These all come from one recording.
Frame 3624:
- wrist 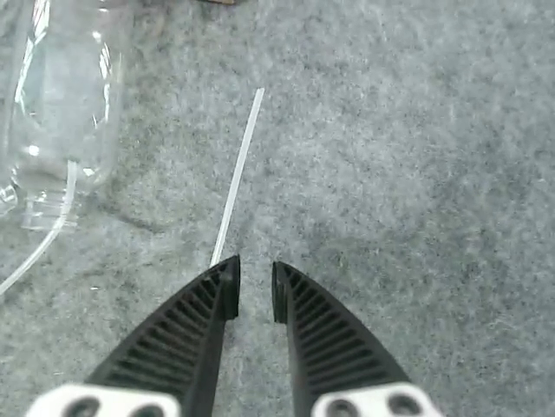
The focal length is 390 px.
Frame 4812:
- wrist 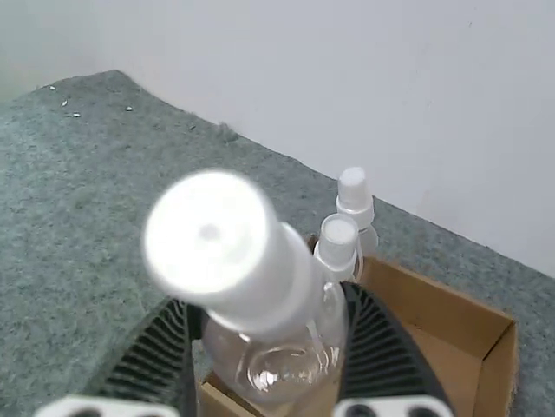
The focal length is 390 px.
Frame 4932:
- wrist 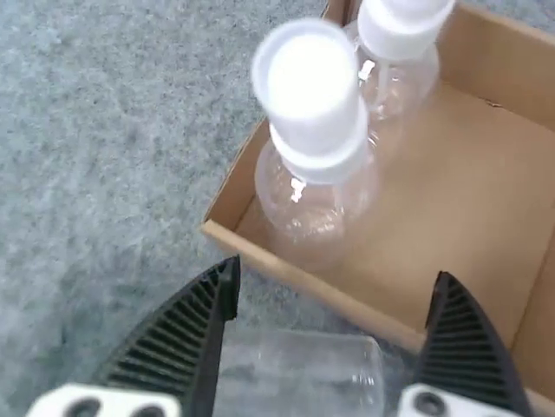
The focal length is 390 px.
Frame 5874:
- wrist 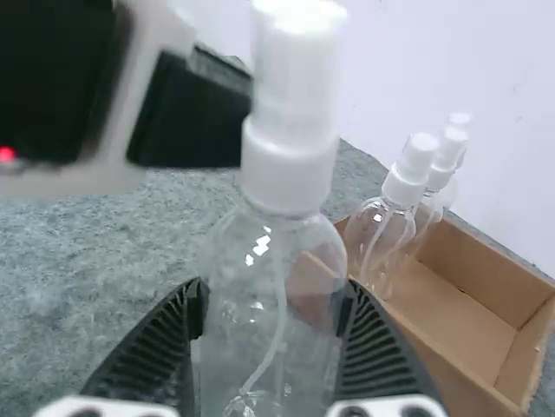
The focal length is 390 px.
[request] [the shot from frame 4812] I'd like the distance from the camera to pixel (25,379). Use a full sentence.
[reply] Judging by eye, pixel (25,379) is 284 millimetres from the camera.
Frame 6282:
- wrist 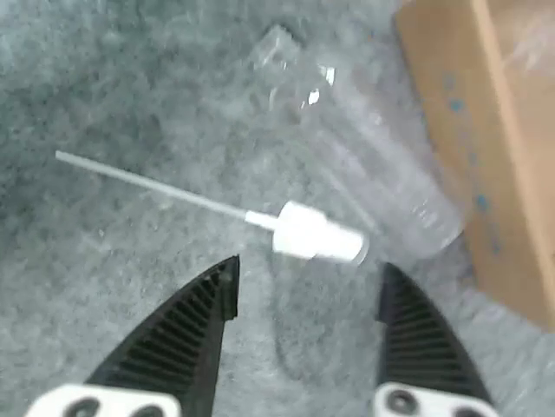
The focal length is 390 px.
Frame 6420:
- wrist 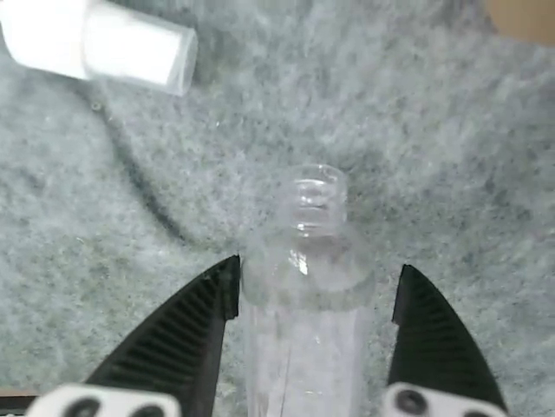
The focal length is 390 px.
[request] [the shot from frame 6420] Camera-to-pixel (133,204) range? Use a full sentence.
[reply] Pixel (133,204) lies at roughly 136 millimetres from the camera.
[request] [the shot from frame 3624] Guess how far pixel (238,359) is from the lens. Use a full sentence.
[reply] The camera is separated from pixel (238,359) by 170 millimetres.
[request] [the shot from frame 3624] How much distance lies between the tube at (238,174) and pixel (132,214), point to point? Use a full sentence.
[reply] In the real scene, the tube at (238,174) and pixel (132,214) are separated by 52 millimetres, point to point.
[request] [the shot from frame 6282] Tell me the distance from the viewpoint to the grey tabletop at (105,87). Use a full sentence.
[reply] Looking through the camera, the grey tabletop at (105,87) is about 167 millimetres away.
